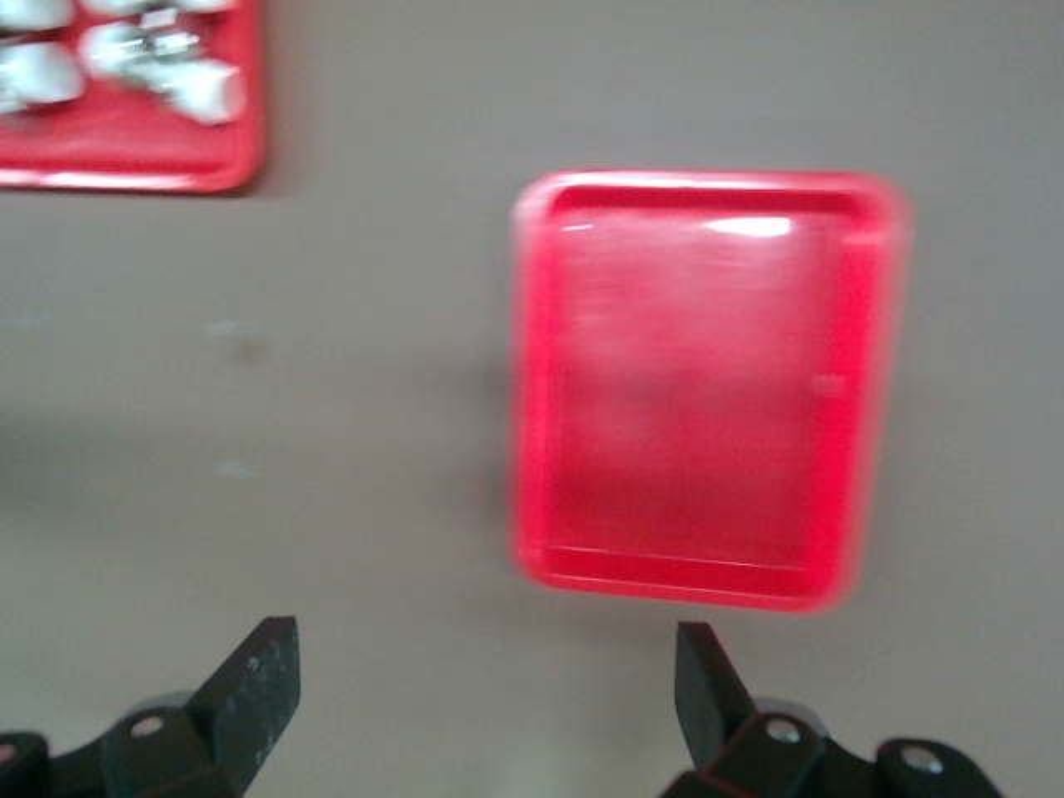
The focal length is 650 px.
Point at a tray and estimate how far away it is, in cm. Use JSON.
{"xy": [709, 381], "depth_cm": 51.4}
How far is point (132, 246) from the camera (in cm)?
57.1
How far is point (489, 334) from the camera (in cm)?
53.6
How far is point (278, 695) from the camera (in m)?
0.14
